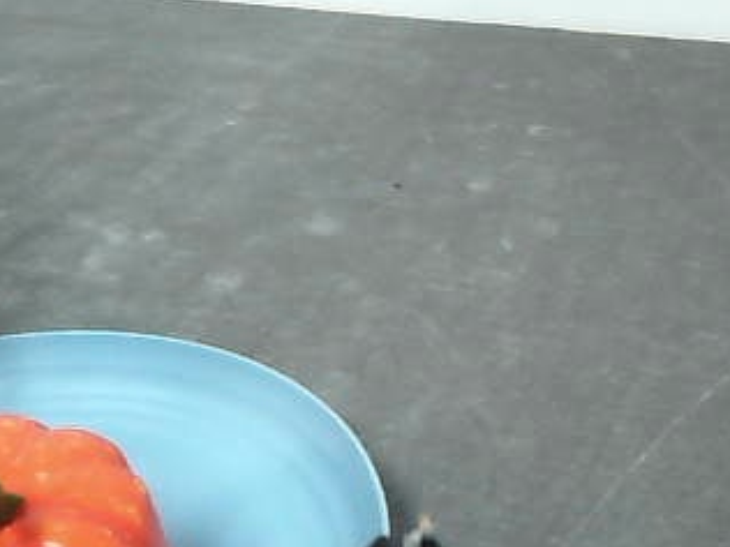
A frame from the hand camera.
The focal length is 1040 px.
Seen from the camera, the spot at (539, 68) lies at a depth of 0.673 m.
From the lens, the spot at (557, 395) is about 0.362 m away.
From the viewpoint of this photo, the spot at (222, 527) is 0.302 m away.
From the camera's viewpoint, the closer of the spot at (250, 201) and the spot at (220, 17) is the spot at (250, 201).
The segment joining the spot at (222, 527) and the spot at (250, 201) has a length of 0.227 m.
The camera sees the spot at (276, 215) at a depth of 0.488 m.
Along the camera's viewing axis, the spot at (301, 462) is 0.315 m out.
